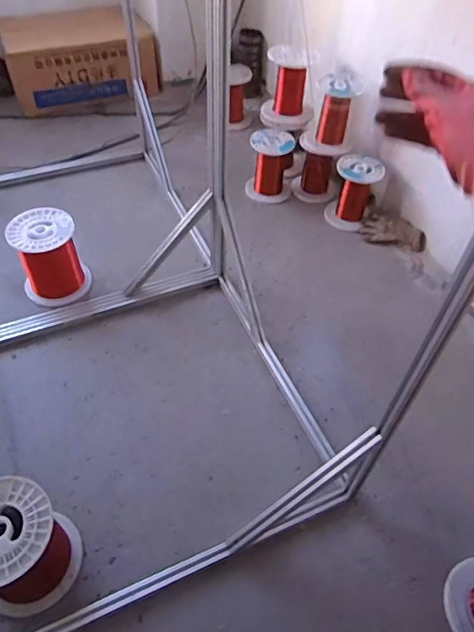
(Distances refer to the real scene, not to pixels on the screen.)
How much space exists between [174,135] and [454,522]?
1918 mm

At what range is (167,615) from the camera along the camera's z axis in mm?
1011

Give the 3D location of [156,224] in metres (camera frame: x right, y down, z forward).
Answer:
(-0.286, -0.325, 1.718)

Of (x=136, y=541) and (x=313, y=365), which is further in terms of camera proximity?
(x=313, y=365)

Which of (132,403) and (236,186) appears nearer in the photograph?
(132,403)

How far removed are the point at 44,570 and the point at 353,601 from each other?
667mm

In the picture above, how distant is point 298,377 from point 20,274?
0.97 metres

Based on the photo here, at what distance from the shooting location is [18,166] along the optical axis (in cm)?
205.9

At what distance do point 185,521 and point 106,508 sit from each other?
0.19m

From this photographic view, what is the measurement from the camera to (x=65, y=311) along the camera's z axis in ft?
5.07

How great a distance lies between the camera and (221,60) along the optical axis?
111.7 cm

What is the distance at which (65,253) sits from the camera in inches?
58.96

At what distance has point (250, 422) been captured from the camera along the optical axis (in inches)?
51.98

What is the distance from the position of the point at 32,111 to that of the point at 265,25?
1153 mm

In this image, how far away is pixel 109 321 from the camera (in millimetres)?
1528

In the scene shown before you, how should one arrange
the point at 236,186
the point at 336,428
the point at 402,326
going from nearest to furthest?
1. the point at 336,428
2. the point at 402,326
3. the point at 236,186

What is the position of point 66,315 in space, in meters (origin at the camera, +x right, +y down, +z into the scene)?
(-0.543, -0.001, 1.541)

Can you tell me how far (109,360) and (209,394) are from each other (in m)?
0.32

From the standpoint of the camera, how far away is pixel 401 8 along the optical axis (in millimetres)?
1532

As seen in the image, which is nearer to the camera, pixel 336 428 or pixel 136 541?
pixel 136 541

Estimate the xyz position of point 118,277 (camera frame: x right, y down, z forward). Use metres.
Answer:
(-0.405, -0.132, 1.655)

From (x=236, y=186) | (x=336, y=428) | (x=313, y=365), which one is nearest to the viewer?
(x=336, y=428)

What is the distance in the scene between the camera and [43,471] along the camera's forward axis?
1194 mm
